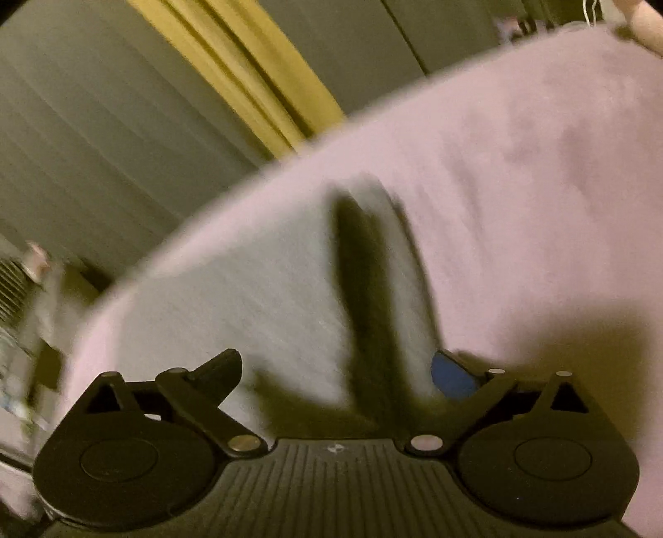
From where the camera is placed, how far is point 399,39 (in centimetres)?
73.6

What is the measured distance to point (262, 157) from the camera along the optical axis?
1.048 m

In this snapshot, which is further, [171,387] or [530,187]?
[530,187]

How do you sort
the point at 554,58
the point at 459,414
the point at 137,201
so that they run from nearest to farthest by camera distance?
the point at 459,414
the point at 554,58
the point at 137,201

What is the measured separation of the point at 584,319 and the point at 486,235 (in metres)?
0.088

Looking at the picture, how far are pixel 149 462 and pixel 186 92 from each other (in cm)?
113.2

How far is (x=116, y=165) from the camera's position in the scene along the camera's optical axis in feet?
3.128

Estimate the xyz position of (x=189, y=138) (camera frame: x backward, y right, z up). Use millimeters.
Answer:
(-942, -545, 527)

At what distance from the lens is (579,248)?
15.1 centimetres

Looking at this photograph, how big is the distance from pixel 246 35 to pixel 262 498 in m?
1.085

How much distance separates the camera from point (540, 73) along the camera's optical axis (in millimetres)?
233

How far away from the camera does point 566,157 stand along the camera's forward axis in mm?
180

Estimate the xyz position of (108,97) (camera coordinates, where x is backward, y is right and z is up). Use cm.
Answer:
(-73.5, -84.4, 68.1)

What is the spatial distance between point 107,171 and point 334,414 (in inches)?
54.37

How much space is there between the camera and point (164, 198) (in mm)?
1115

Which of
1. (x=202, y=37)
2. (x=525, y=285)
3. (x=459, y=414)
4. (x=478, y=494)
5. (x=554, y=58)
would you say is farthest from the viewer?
(x=202, y=37)

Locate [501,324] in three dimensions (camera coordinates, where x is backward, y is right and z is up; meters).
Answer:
(-0.158, 0.093, -0.024)

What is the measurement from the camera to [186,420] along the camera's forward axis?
0.064 meters

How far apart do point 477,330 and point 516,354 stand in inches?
1.09

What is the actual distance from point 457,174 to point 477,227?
6.0 centimetres

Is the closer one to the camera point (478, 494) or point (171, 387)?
point (478, 494)

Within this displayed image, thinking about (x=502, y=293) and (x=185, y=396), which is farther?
(x=502, y=293)

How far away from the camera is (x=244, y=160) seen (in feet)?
3.432
